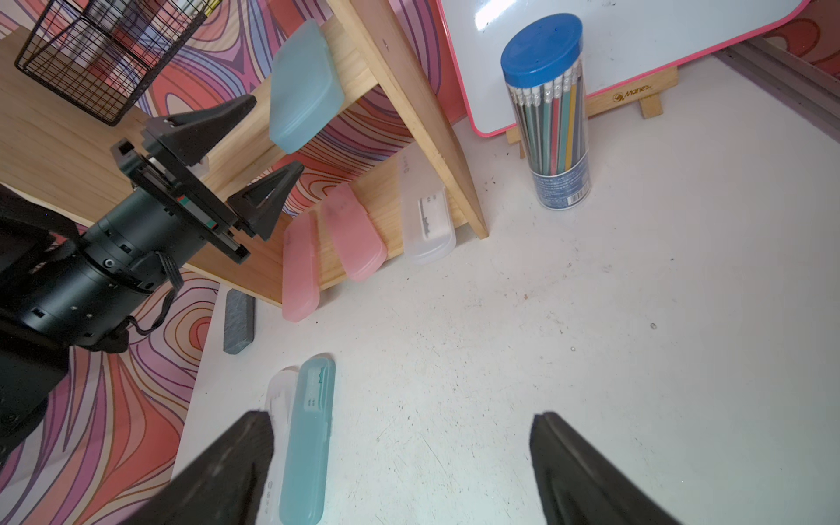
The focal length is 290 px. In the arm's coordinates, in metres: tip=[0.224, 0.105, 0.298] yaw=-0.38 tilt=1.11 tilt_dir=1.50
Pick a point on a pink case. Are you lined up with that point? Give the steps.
Pink case: pixel (360, 246)
Spot straight below the gripper: (551, 452)
Error right in the image ≈ -0.214 m
Error up in the image ≈ 0.267 m
Image right, in the arm's axes = (cos(yaw), sin(yaw)) = (cos(-0.38), sin(-0.38)) = (0.929, -0.371)
Image up, in the arm's axes = (-sin(yaw), cos(yaw)) = (0.371, 0.929)
Move = error right × image right + error up × image up = -0.214 × (0.929, -0.371) + 0.267 × (0.371, 0.929) = (-0.100, 0.327) m
New position = tip + move = (0.224, 0.105) + (-0.100, 0.327) = (0.124, 0.432) m
Length of the move = √((-0.100)² + 0.327²) = 0.342 m
Lined up (within 0.02 m)? 0.342 ≥ 0.02, so no
